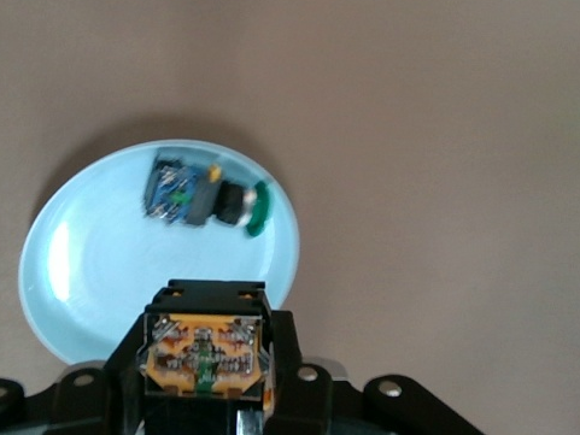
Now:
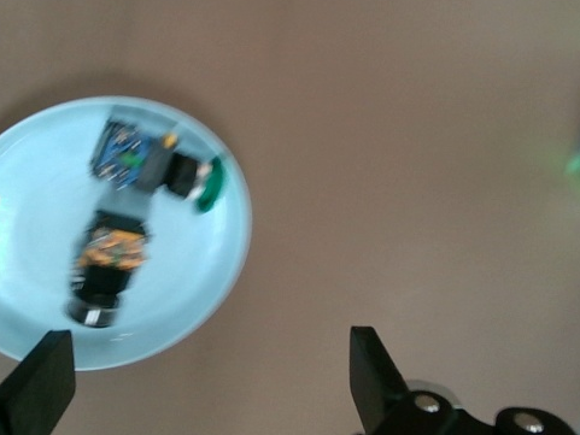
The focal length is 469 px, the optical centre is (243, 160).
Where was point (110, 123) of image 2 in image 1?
[158, 162]
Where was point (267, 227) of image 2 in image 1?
[316, 237]
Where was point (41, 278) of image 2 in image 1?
[111, 303]
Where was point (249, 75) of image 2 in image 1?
[287, 98]
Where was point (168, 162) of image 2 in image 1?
[214, 195]
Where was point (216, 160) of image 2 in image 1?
[260, 185]
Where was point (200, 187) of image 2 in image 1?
[248, 214]
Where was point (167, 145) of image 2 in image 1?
[212, 179]
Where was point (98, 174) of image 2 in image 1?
[151, 213]
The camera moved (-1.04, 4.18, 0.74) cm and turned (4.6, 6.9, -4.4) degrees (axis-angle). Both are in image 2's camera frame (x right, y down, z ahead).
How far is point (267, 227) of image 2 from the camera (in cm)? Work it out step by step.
Match in image 1: (316, 237)
Lens distortion: small
Corrected for the turn = (316, 237) rotated by (-4.6, -6.9, 4.4) degrees = (252, 279)
Shift in y = 279 − 227 = 52 px
Pixels from centre = 279 − 160 = 119 px
Depth = (focal length × move down − pixels from centre × move ahead) / shift = (469 × 4.18 − 119 × 0.74) / 52 = (1960.42 − 88.06) / 52 = 1872.36 / 52 = 36.0 cm
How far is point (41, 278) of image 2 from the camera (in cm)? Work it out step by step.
Match in image 1: (111, 303)
Lens distortion: small
Corrected for the turn = (111, 303) rotated by (-4.6, -6.9, 4.4) degrees = (30, 339)
Shift in y = 339 − 278 = 61 px
Pixels from centre = 339 − 160 = 179 px
Depth = (focal length × move down − pixels from centre × move ahead) / shift = (469 × 4.18 − 179 × 0.74) / 61 = (1960.42 − 132.46) / 61 = 1827.96 / 61 = 30.0 cm
